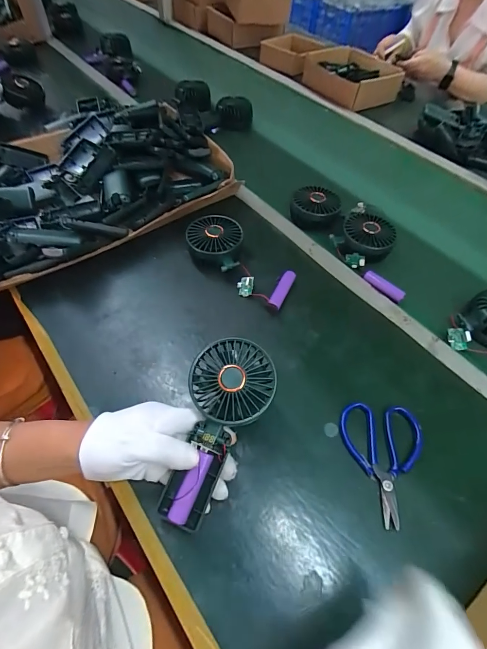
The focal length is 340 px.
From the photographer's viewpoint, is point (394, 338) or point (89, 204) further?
point (89, 204)

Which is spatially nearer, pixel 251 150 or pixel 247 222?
pixel 247 222

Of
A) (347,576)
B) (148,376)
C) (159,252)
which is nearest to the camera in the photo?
(347,576)

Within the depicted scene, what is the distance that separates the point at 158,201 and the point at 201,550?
515mm

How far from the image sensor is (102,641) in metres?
0.336

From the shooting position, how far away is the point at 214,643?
293 millimetres

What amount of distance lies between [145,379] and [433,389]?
0.359 meters

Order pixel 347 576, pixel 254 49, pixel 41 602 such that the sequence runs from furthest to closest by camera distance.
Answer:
pixel 254 49, pixel 347 576, pixel 41 602

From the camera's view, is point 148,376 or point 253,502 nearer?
point 253,502

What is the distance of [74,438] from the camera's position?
0.332m

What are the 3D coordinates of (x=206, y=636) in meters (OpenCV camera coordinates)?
(-0.032, 0.271, 0.296)

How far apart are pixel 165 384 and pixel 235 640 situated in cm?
25.7

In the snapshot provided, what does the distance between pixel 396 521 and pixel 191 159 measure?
635 millimetres

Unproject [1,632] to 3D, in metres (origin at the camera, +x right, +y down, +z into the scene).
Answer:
(-0.149, 0.189, 0.209)

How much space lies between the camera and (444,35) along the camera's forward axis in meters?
1.124

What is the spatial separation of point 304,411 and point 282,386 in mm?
40

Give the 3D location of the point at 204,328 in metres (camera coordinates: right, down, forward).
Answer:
(-0.055, 0.005, 0.477)

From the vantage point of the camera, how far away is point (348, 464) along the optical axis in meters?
0.375

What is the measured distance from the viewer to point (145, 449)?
0.316 m

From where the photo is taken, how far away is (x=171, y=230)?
0.585 meters

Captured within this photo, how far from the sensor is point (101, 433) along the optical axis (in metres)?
0.325

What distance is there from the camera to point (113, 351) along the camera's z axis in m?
0.449

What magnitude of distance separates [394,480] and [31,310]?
0.507 meters
